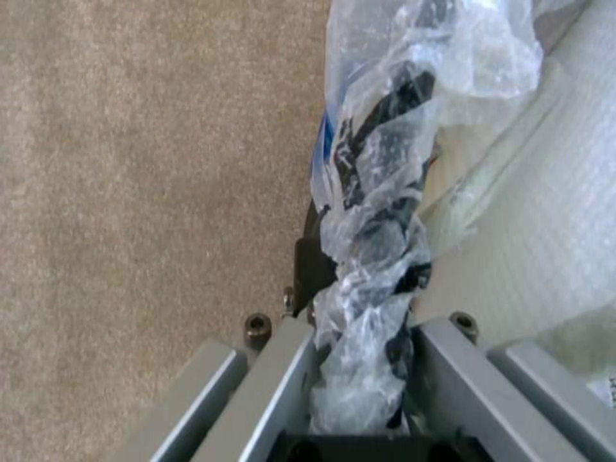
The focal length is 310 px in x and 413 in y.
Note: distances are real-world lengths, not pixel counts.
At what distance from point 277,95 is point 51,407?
29.8cm

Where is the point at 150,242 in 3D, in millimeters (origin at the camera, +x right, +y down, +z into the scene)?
(-146, 6, 291)

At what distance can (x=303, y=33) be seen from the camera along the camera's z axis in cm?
33.0

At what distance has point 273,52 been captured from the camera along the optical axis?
324 mm

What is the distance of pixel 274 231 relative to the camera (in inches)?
12.21

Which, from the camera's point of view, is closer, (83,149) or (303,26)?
(83,149)

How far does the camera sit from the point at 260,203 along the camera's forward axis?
31.0 cm

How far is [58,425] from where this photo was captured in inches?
10.60

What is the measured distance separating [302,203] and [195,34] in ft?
0.550

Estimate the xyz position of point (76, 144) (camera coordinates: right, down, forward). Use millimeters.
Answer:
(-215, -63, 288)

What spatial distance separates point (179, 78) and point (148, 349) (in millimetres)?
197

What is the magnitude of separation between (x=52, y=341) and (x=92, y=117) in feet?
0.517

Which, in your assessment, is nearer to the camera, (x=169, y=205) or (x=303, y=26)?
(x=169, y=205)

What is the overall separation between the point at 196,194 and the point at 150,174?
45mm

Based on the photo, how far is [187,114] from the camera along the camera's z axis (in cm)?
30.6

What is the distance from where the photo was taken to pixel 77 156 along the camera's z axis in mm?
288

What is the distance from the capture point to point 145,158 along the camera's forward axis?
0.296 meters

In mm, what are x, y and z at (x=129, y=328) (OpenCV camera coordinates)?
(-162, 65, 283)

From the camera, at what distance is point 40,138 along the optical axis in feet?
0.933

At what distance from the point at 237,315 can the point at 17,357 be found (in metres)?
0.191
